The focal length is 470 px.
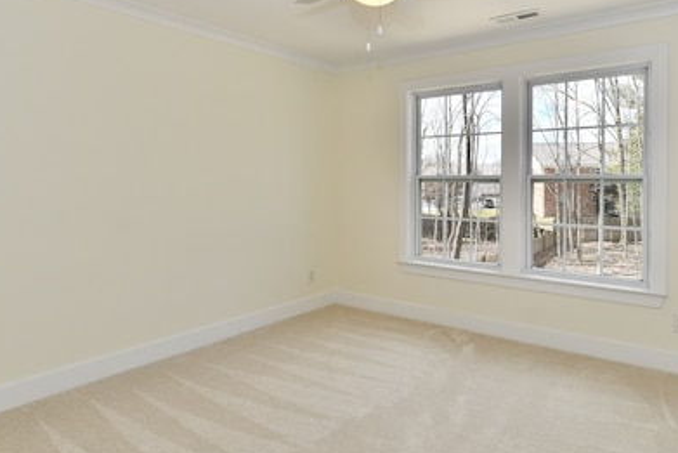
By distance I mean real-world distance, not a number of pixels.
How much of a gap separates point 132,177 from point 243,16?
135 centimetres

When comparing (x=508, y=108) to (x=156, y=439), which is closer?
(x=156, y=439)

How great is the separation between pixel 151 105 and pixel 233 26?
0.84 m

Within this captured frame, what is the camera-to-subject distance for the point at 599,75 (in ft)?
10.3

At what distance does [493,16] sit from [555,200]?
146cm

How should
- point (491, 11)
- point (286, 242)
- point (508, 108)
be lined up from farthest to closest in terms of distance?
point (286, 242) → point (508, 108) → point (491, 11)

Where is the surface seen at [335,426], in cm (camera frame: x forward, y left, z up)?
(251, 0, -102)

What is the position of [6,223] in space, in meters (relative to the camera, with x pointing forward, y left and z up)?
(2.83, 1.82, 0.04)

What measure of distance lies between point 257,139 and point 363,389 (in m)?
2.22

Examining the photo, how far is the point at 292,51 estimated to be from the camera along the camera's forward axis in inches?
163

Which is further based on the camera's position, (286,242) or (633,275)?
(286,242)

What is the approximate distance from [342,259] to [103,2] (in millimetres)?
2919

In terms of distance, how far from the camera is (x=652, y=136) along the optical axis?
286cm

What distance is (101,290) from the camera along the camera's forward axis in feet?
10.7

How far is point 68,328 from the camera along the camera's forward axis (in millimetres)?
3118

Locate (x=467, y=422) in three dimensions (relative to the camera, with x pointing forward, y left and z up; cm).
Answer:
(248, -69, -102)

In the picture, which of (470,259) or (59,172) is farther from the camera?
(470,259)

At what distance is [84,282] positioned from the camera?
10.4 feet

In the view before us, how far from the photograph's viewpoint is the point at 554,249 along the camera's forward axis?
138 inches

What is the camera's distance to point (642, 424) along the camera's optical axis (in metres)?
2.34

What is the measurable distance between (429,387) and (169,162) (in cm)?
235

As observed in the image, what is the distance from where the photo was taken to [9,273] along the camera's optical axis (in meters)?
2.87

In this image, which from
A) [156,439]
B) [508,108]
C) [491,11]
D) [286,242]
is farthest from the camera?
[286,242]
